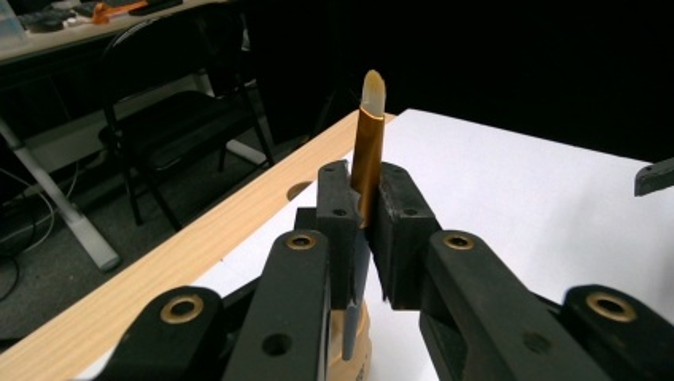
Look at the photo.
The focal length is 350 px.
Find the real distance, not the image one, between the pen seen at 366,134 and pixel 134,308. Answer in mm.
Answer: 356 mm.
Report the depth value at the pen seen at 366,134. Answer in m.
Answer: 0.092 m.
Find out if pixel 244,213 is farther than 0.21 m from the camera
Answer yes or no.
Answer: Yes.
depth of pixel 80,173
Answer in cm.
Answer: 169.4 cm.
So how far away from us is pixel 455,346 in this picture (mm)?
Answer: 70 mm.
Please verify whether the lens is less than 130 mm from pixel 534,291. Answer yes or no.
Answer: No.
